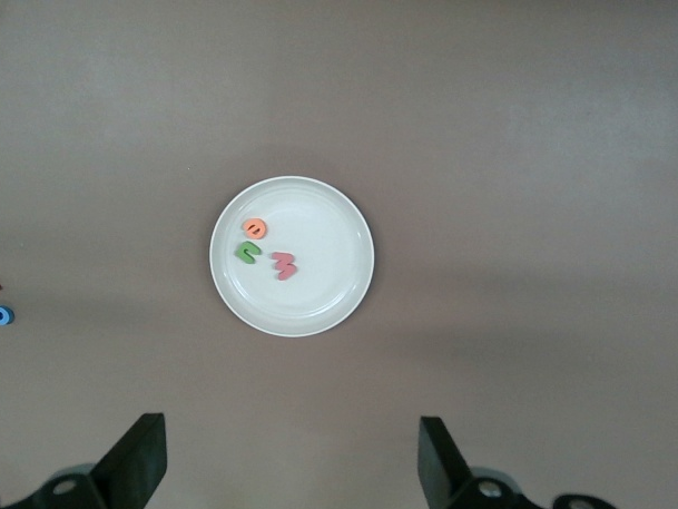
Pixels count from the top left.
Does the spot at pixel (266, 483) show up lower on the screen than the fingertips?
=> yes
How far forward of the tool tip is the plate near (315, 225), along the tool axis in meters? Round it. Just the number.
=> 0.38
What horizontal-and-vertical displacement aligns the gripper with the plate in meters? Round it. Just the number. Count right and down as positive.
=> [0.00, -0.07]
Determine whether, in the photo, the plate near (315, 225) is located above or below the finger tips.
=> above
